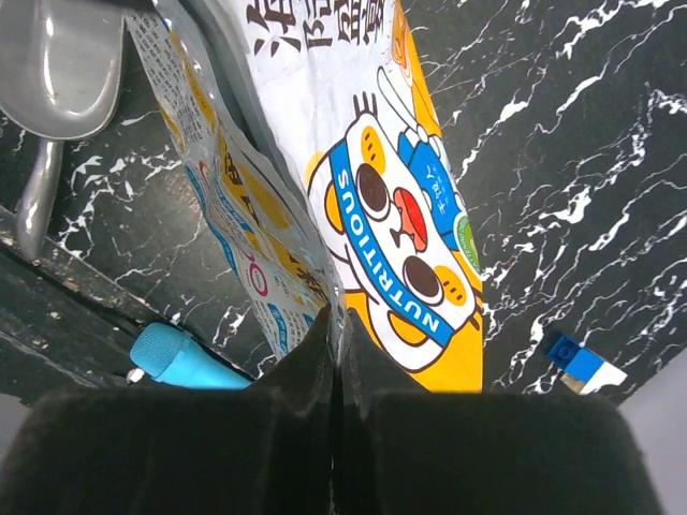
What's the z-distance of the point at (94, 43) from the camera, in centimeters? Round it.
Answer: around 31 centimeters
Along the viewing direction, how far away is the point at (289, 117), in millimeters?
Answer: around 129 millimeters
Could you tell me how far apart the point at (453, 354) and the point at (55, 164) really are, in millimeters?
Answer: around 310 millimeters
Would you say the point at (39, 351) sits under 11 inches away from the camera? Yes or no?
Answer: no
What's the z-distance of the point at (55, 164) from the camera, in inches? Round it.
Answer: around 12 inches
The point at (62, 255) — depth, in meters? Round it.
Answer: around 0.36 meters
